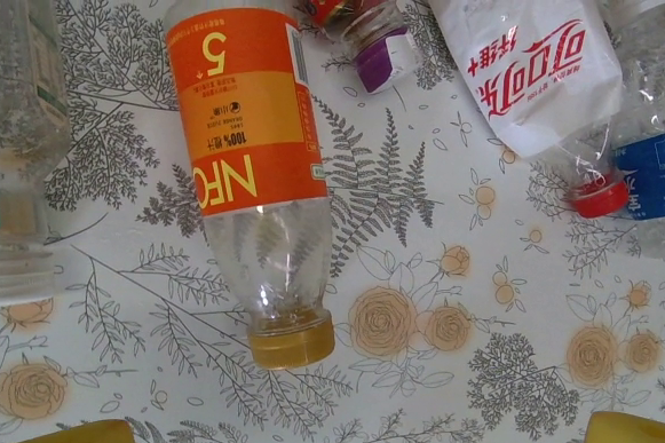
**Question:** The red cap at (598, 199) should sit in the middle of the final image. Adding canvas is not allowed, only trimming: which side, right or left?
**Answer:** Left.

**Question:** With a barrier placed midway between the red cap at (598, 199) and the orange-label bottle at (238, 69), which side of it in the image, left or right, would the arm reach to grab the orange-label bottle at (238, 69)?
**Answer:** Left.

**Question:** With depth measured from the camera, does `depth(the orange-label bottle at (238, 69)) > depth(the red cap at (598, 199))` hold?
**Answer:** No.

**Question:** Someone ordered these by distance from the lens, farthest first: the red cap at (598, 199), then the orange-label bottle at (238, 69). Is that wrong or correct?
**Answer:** Correct.

